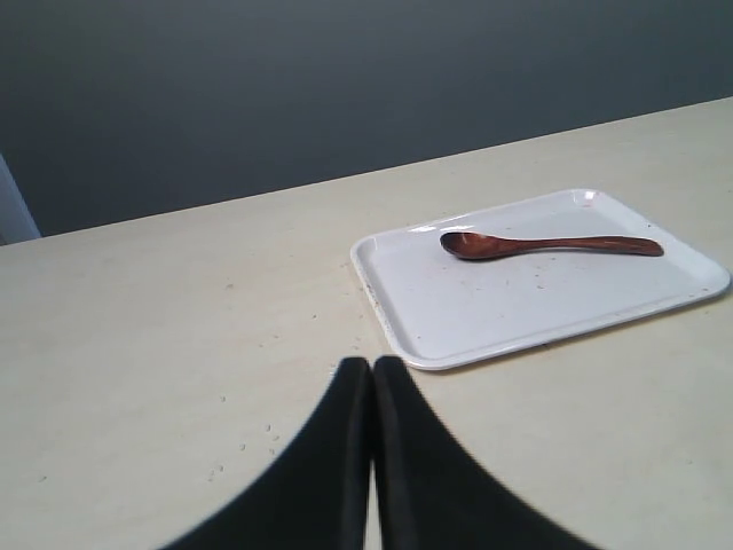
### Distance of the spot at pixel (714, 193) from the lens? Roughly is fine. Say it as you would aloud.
fifty-seven centimetres

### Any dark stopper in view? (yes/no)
no

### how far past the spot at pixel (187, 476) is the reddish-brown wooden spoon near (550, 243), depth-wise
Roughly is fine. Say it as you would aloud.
sixteen centimetres

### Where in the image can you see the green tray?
not in view

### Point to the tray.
(515, 311)

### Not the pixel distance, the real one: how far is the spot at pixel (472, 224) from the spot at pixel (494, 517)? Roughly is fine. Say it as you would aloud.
fifty-two centimetres

